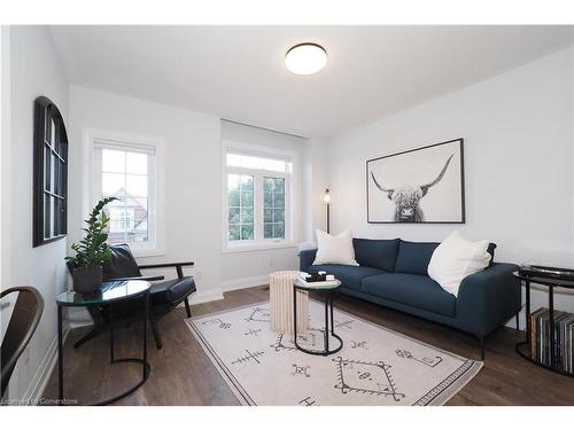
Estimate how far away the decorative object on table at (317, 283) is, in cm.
222.3
